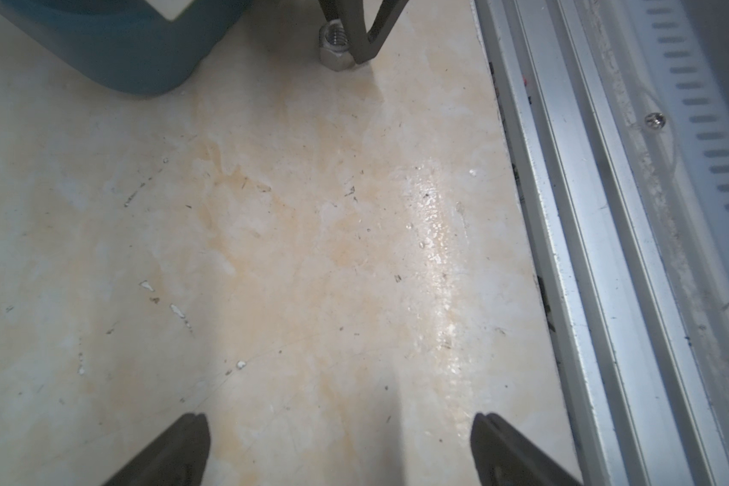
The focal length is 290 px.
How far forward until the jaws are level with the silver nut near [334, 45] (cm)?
Approx. 14.8 cm.
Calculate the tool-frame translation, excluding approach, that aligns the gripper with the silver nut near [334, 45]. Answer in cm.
0.2 cm to the right, 11.8 cm up.
